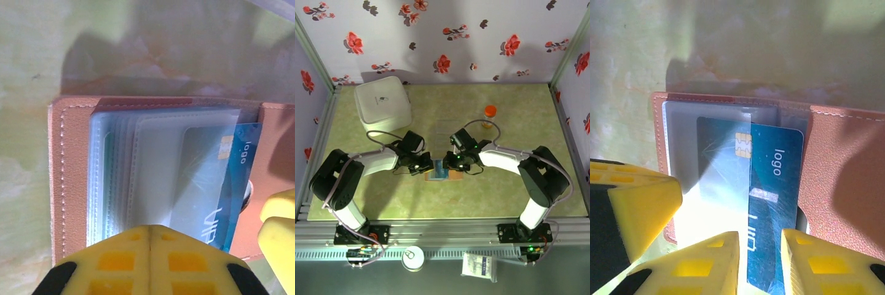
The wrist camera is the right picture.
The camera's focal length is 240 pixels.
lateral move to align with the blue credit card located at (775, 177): 0.7 centimetres right.
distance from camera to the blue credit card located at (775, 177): 10.3 centimetres.
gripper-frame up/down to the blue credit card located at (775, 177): 1.7 centimetres up.
